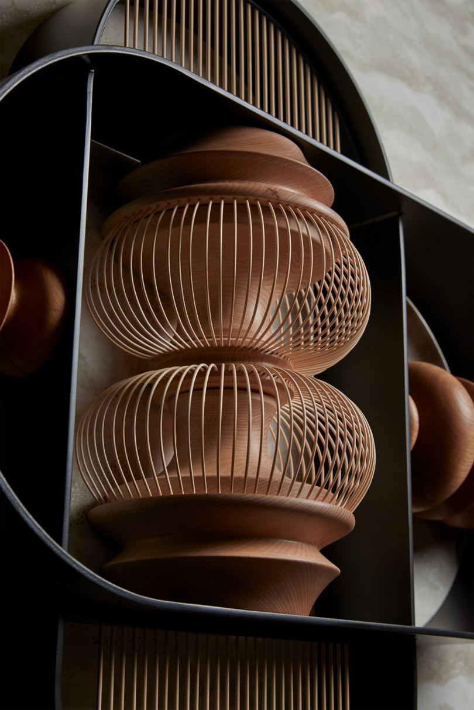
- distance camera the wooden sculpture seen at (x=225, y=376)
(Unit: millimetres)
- 1015 millimetres.
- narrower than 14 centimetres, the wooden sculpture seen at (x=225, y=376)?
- No.
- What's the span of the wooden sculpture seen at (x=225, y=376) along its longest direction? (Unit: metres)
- 0.470 metres.
